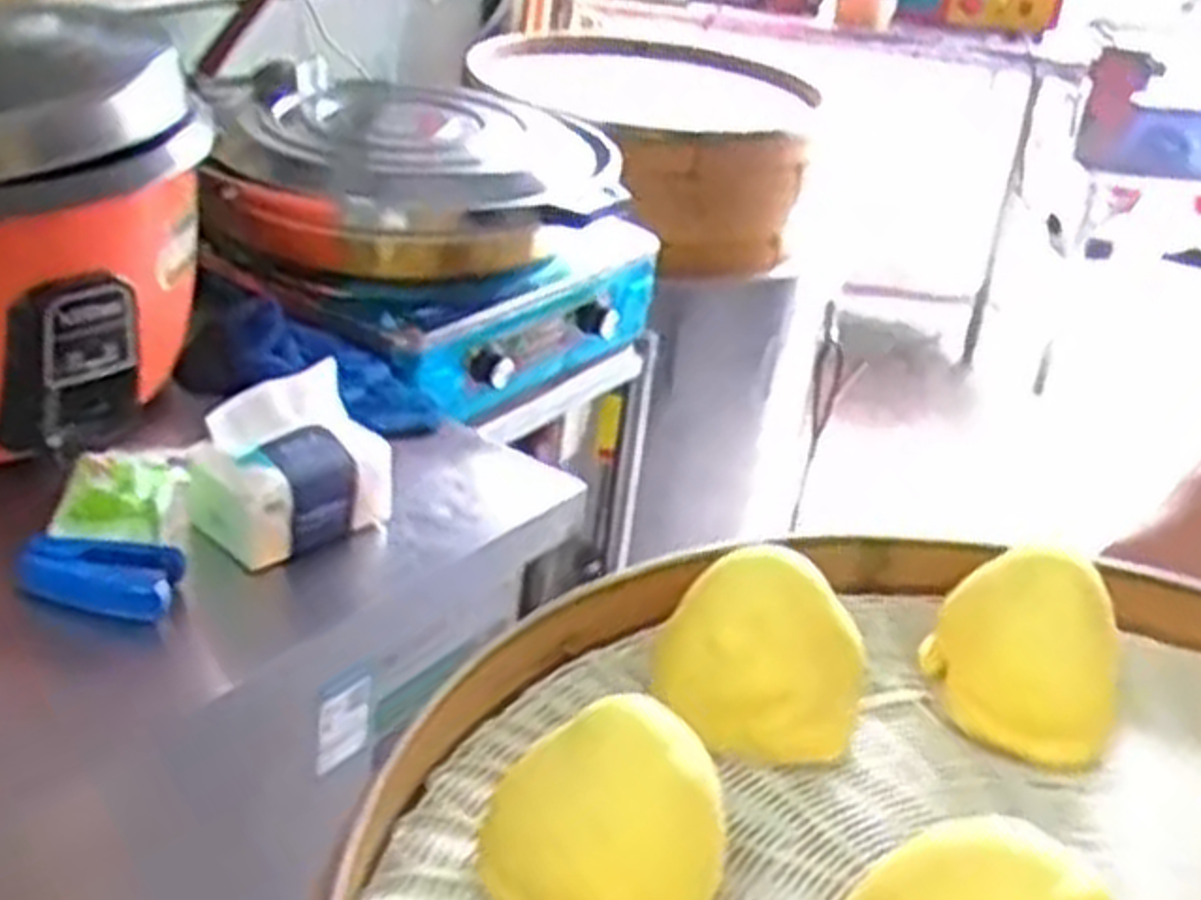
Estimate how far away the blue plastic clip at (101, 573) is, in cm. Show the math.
Opposite edges: (17, 561), (180, 581)
Physical size ≈ 11.0 cm
Size in pixels = √((180 − 17)² + (581 − 561)²) = 164 px
Focal length ≈ 1390 px
Distance = focal length × physical size / size in pixels = 1390 × 11.0 / 164 = 93.2 cm
